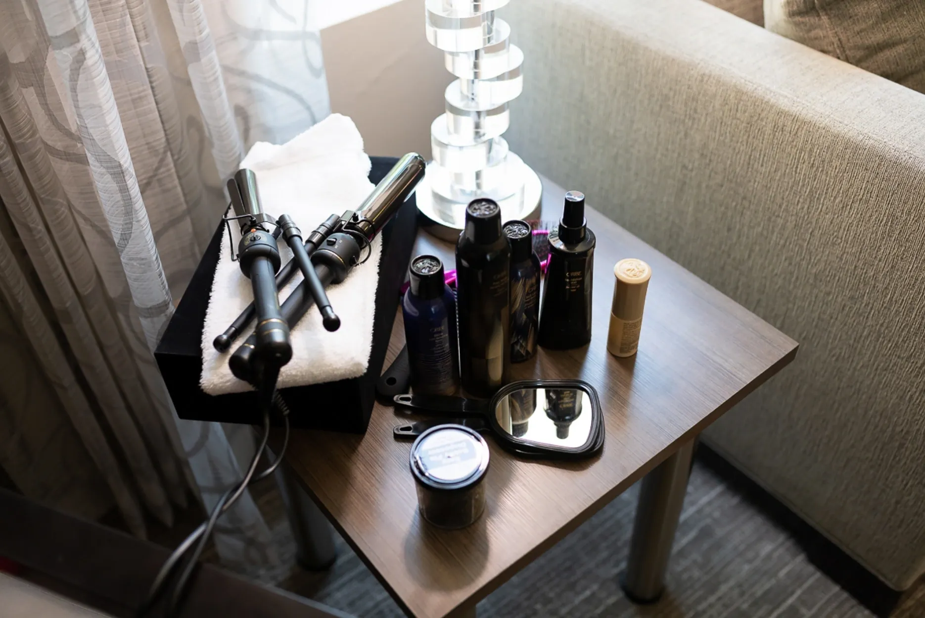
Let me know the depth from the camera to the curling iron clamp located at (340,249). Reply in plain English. Close to 1.23 m.
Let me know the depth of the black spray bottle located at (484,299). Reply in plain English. Close to 1.18 m.
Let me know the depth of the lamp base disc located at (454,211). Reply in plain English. Close to 1.44 m.
